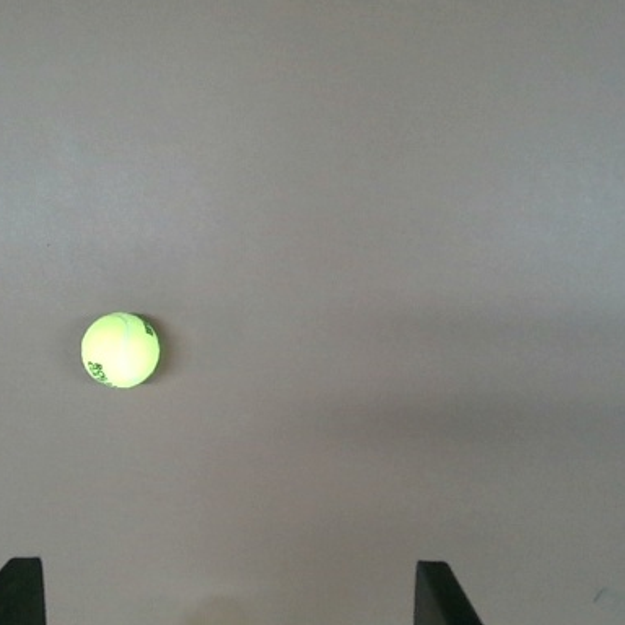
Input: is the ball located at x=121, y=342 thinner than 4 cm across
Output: No
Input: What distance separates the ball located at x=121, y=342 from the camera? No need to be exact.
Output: Approx. 55 cm
